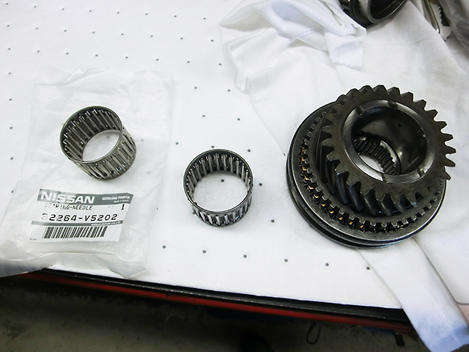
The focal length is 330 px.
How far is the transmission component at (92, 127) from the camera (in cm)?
23.0
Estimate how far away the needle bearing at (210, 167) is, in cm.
21.1
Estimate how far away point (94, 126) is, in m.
0.21
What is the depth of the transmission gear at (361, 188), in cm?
20.5
